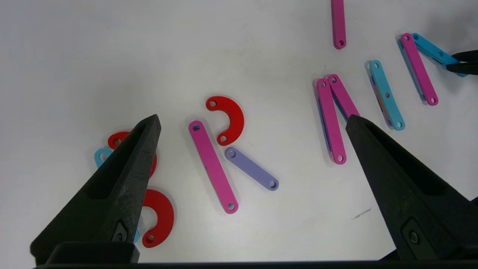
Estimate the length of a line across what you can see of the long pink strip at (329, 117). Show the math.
Real size ~ 12.9 cm
Opposite edges: (321, 79), (340, 164)
Size in the image = sqrt((340 - 321)**2 + (164 - 79)**2) = 87 px
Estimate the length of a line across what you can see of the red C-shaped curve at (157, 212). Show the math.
Real size ~ 6.5 cm
Opposite edges: (157, 245), (158, 191)
Size in the image = sqrt((158 - 157)**2 + (245 - 191)**2) = 54 px
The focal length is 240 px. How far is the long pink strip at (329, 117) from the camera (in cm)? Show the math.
Distance from the camera = focal length * real size / size in the image = 240 * 12.9 / 87 = 35.6 cm
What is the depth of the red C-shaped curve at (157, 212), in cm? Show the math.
Distance from the camera = focal length * real size / size in the image = 240 * 6.5 / 54 = 28.9 cm
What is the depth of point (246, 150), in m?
0.34
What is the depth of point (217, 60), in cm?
34.2
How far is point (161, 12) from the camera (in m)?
0.34
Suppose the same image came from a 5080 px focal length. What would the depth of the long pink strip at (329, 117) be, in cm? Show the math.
Distance from the camera = focal length * real size / size in the image = 5080 * 12.9 / 87 = 753.2 cm
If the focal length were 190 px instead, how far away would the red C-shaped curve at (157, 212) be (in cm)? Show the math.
Distance from the camera = focal length * real size / size in the image = 190 * 6.5 / 54 = 22.9 cm
